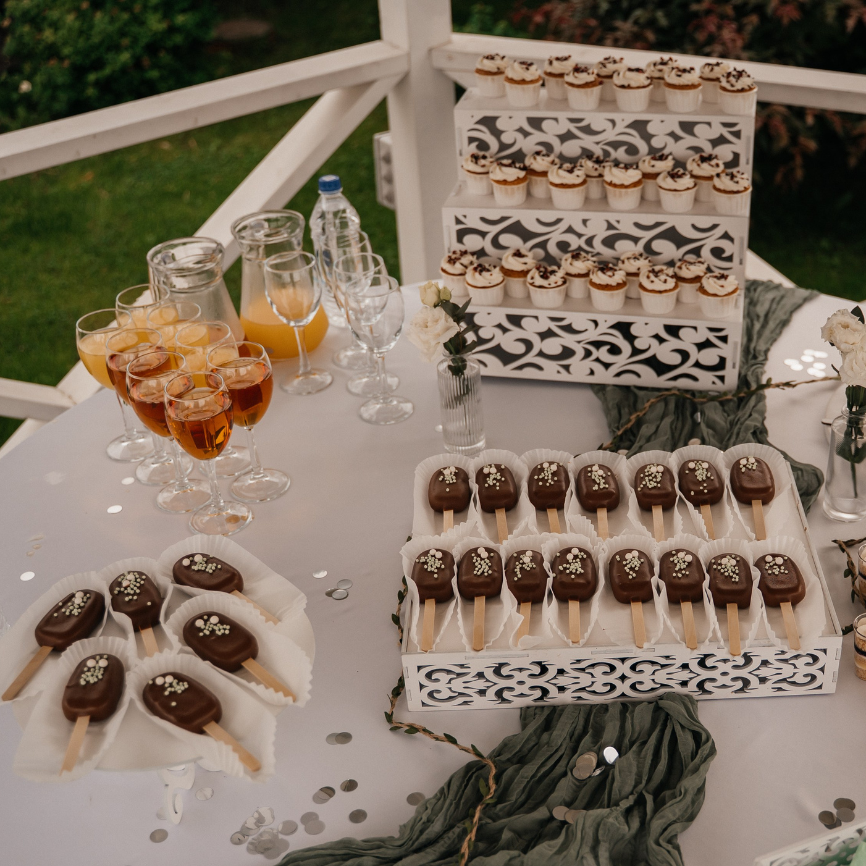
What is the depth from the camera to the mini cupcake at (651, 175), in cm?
167.9
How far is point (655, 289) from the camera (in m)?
1.585
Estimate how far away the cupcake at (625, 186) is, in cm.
165.2
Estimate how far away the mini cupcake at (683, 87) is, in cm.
169.5
